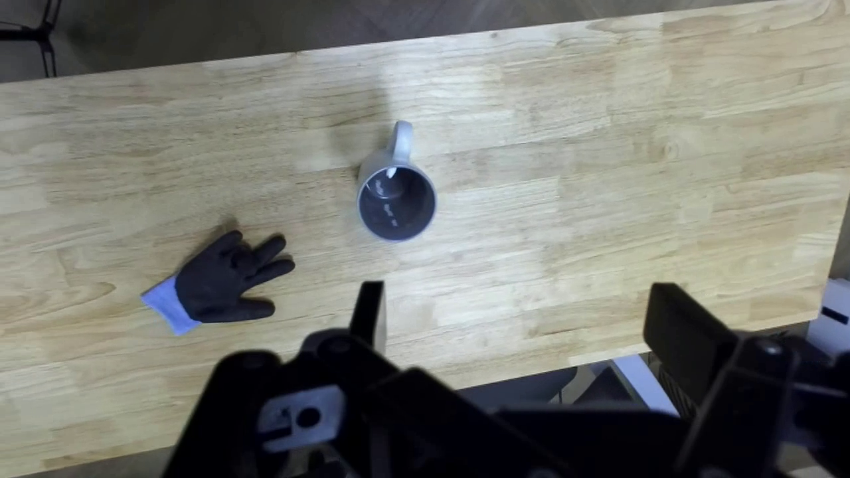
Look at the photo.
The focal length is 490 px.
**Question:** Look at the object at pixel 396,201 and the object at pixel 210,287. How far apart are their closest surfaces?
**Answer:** 4.5 inches

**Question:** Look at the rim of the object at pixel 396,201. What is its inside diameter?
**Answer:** 3.0 inches

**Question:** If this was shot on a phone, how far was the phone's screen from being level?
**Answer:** 24 deg

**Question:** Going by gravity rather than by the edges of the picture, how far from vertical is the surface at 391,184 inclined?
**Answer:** 79 deg

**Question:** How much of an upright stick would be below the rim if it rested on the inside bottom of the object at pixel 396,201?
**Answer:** 4.7 inches

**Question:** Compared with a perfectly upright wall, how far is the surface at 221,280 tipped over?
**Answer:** 85 deg

